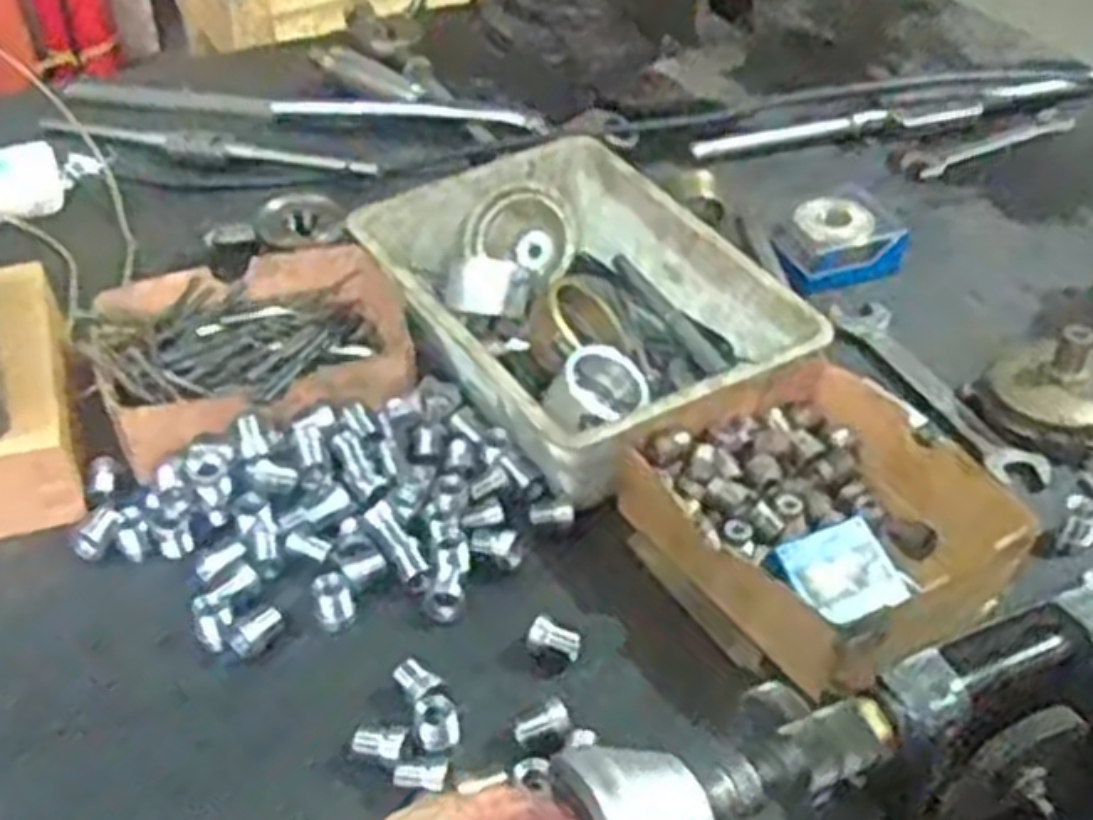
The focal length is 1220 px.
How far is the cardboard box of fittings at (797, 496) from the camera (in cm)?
60.9
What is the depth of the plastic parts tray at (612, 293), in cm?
70.3
